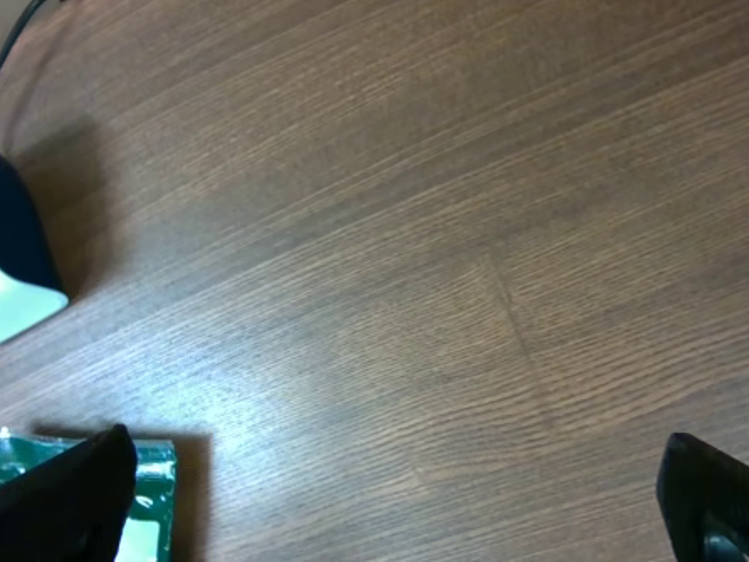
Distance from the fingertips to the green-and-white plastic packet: 13.2 inches.
